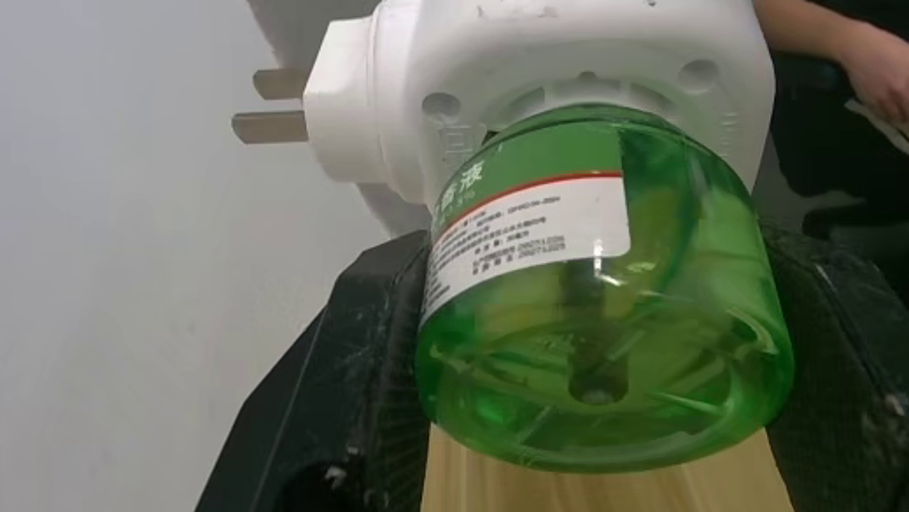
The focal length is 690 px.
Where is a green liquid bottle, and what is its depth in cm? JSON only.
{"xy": [606, 332], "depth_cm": 6.7}
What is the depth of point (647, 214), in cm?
6.9
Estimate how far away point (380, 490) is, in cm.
6.2
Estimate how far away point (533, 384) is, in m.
0.073
